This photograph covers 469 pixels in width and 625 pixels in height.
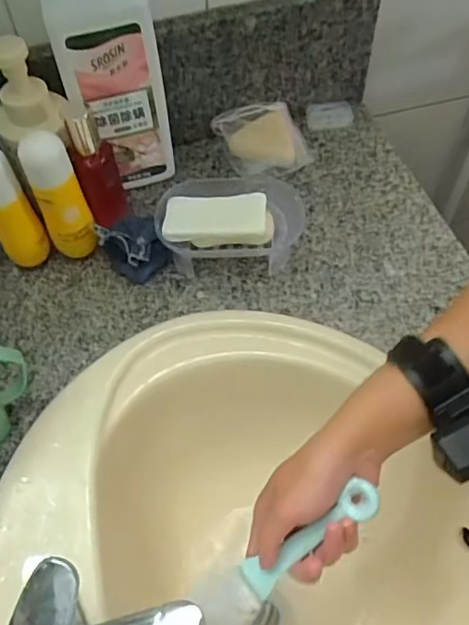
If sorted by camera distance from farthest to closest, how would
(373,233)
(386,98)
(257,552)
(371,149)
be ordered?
(386,98) → (371,149) → (373,233) → (257,552)

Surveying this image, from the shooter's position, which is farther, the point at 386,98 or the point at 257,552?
the point at 386,98

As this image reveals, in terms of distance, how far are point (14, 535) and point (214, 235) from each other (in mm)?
326

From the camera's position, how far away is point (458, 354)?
0.391 meters

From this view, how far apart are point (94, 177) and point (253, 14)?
0.786 ft

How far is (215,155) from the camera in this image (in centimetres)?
68.7

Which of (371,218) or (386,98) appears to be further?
(386,98)

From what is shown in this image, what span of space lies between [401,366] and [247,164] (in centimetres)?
36.8

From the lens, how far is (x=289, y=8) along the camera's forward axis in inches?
23.43

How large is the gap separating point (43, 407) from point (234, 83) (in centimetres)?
42.2

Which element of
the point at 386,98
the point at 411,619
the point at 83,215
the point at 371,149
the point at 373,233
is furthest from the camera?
the point at 386,98

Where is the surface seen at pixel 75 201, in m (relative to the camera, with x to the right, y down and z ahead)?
(-0.157, -0.110, 0.545)

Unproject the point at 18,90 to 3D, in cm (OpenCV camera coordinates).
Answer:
(-20.1, -20.6, 51.4)

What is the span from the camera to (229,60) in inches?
24.72

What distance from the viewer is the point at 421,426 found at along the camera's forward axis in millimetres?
388

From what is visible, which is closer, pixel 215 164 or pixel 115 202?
pixel 115 202

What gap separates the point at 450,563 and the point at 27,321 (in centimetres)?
46.7

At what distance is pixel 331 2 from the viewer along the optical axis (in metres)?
0.606

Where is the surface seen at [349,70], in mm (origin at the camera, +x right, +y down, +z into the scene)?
(140, -295, 687)

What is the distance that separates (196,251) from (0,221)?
19.7 cm

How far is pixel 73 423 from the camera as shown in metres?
0.506

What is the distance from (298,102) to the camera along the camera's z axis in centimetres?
69.9

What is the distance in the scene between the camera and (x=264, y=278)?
59.5 centimetres
